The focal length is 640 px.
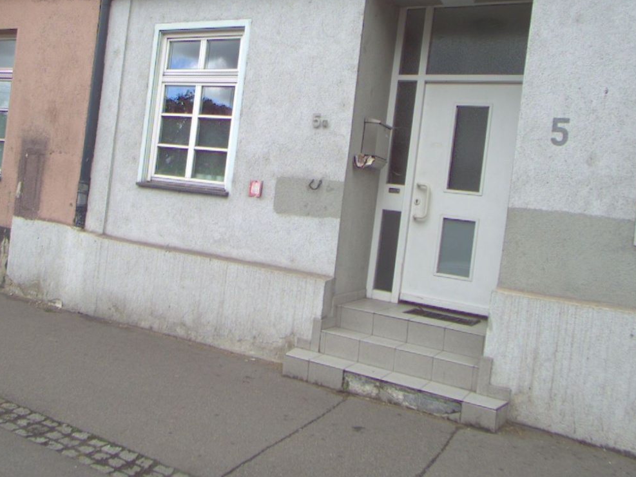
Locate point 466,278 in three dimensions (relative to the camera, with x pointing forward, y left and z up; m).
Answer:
(6.21, -1.37, -0.35)

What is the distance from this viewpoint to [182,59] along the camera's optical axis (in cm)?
688

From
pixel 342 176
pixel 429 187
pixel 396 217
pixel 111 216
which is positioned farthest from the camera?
pixel 396 217

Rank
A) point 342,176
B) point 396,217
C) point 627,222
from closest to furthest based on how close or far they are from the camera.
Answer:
1. point 627,222
2. point 342,176
3. point 396,217

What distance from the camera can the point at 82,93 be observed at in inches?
271

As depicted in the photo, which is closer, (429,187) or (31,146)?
(429,187)

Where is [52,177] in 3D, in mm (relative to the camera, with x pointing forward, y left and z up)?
(7070, 3090, 677)

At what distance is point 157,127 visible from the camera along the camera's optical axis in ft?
22.0

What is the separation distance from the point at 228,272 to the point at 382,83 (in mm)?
2278

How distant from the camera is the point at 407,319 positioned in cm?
617

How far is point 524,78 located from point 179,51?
11.7 ft

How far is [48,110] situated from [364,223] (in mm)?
3946

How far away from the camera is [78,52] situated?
690 centimetres

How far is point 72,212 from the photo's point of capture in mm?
6921

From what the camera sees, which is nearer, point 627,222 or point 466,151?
point 627,222

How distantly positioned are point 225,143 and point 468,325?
2.94m

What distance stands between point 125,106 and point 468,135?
12.8 ft

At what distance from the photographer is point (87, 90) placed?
6.87 m

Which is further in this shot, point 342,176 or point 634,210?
point 342,176

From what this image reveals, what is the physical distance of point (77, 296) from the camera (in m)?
6.81

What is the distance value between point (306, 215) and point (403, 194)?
1.14 m

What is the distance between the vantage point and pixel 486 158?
610cm

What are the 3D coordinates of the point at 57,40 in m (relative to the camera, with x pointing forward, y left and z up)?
(7.10, 3.07, 2.25)
